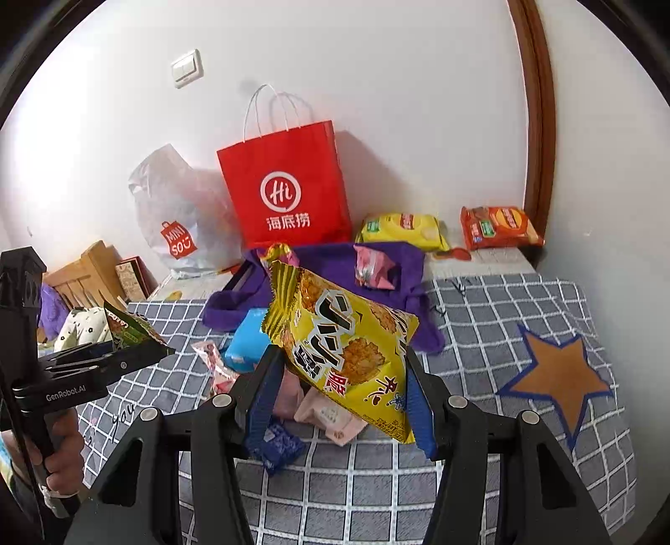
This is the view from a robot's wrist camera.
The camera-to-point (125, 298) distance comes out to 79 cm.
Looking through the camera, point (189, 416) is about 7 cm away.
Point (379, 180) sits 54 cm from the camera.
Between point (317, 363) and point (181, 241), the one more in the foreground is point (317, 363).
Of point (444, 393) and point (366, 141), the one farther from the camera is point (366, 141).
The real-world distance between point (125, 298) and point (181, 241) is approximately 61 cm.
